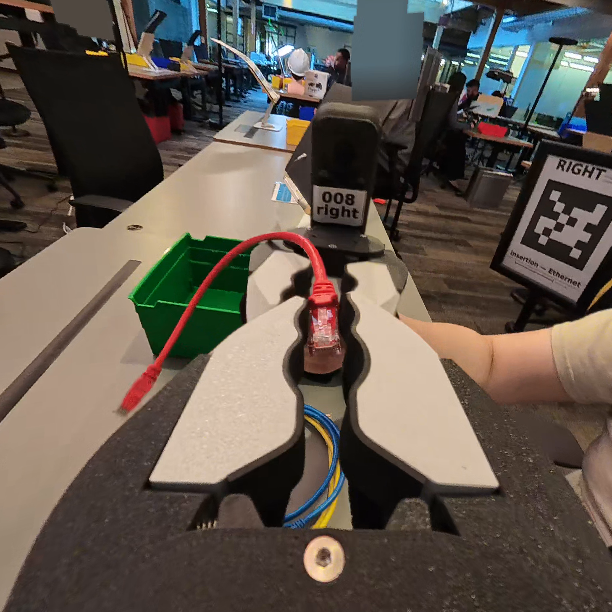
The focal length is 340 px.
Depth check: which is nearer the camera, the spot at pixel (123, 202) or the spot at pixel (459, 155)? the spot at pixel (123, 202)
Does the spot at pixel (562, 477) lie beyond 90 millimetres of the camera? Yes or no? no
Which sits in front relative to the camera, the spot at pixel (610, 449) or the spot at pixel (110, 87)? the spot at pixel (610, 449)
